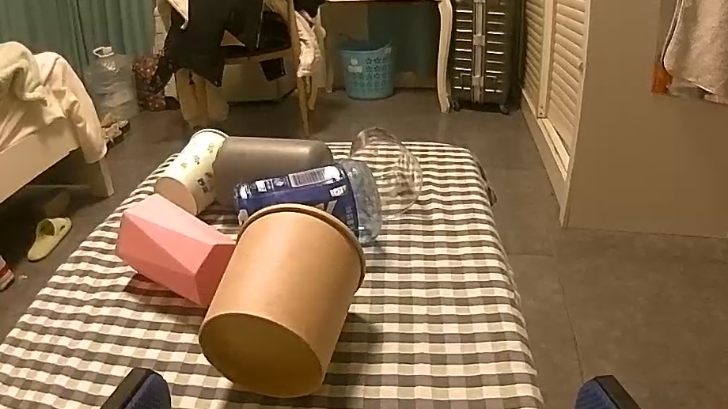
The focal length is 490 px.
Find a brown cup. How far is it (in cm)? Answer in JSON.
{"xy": [271, 325], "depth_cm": 23.7}
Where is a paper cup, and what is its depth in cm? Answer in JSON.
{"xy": [187, 183], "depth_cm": 43.0}
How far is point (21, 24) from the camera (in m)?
2.518
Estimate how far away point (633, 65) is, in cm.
112.4
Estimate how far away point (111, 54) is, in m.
2.432
